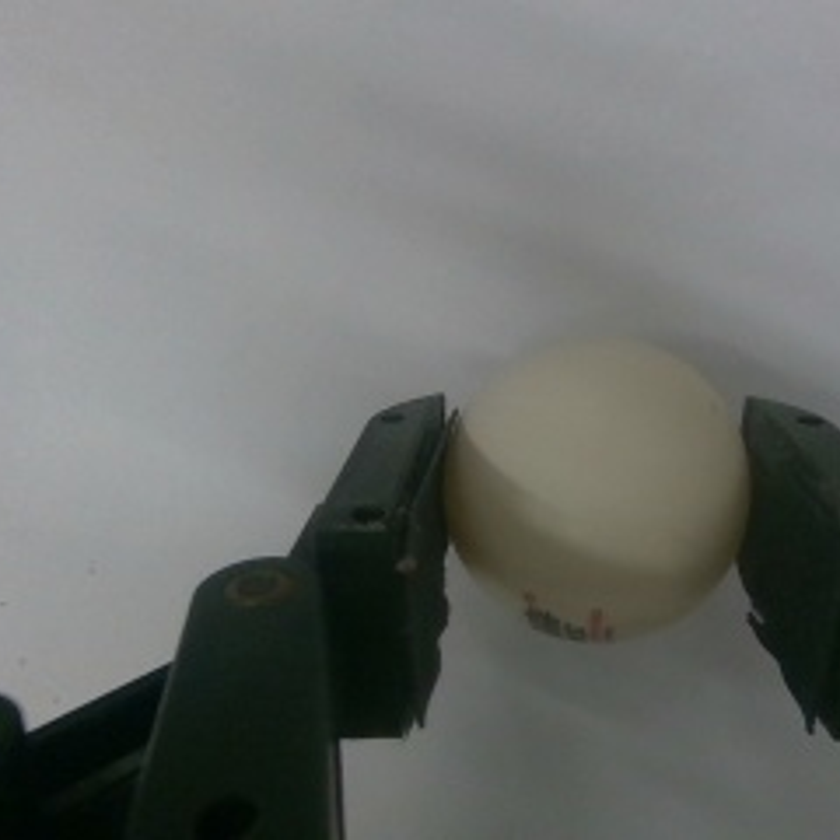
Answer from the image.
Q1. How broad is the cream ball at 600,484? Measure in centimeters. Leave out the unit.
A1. 3.6

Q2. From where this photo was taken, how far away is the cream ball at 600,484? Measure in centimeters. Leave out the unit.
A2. 8.4

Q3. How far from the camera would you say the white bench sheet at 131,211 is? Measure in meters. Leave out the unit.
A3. 0.140

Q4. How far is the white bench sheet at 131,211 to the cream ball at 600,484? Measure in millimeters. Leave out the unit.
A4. 108

